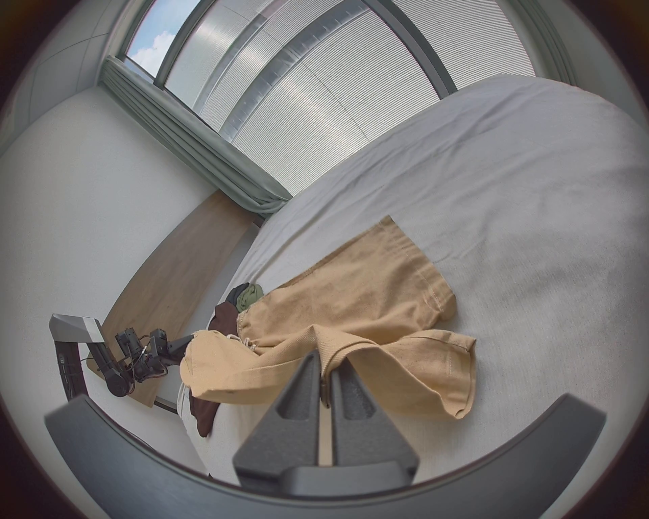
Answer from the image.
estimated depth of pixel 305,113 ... 0.919 m.
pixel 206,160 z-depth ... 1.036 m.
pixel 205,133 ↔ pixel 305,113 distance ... 0.721 m.
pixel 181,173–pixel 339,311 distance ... 1.582 m.
